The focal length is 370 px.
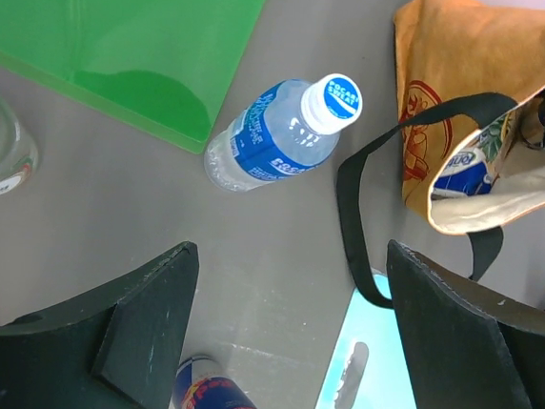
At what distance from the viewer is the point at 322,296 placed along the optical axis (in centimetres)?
42.9

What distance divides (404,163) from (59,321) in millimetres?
435

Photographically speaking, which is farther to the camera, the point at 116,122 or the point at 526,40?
the point at 116,122

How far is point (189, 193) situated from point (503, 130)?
391mm

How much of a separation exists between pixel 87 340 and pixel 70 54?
13.63 inches

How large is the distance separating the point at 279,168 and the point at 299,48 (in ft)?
0.78

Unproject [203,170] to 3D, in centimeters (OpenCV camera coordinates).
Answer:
(-7.0, -3.5, 38.4)

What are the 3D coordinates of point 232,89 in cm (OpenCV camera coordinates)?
(-4.3, -12.4, 40.1)

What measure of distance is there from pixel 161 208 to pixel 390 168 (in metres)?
0.29

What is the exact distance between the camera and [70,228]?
334 millimetres

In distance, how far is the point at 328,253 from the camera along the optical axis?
435mm

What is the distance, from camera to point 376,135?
0.47 metres

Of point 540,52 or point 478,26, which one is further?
point 478,26

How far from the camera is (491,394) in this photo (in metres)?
0.07

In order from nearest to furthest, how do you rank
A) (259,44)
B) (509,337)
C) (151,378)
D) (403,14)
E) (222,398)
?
(509,337) < (151,378) < (222,398) < (259,44) < (403,14)

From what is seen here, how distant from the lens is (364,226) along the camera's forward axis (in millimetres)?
458

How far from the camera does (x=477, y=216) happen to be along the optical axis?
0.33m

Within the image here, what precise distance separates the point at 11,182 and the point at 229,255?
0.642 ft

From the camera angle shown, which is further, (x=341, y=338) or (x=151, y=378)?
(x=341, y=338)

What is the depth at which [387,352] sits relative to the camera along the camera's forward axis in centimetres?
45.9

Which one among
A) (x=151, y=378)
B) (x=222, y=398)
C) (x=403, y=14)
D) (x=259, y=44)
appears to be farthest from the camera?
(x=403, y=14)

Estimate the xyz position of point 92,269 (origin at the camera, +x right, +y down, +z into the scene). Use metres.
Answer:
(-0.161, 0.058, 0.339)

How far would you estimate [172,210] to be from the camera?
36.9 cm
